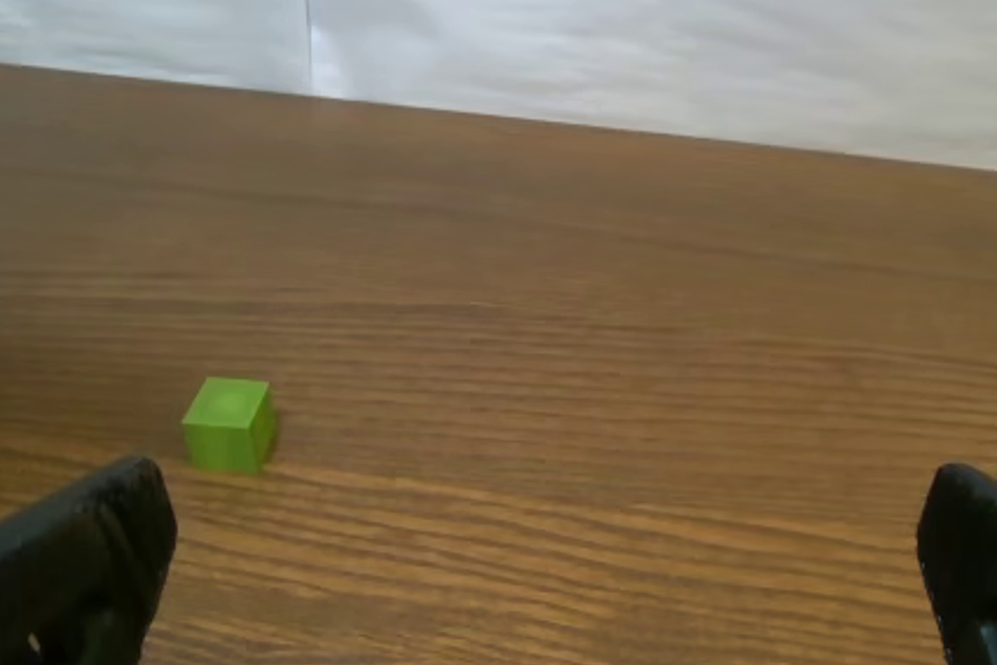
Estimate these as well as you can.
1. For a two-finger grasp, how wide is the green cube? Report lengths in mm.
Approx. 35 millimeters
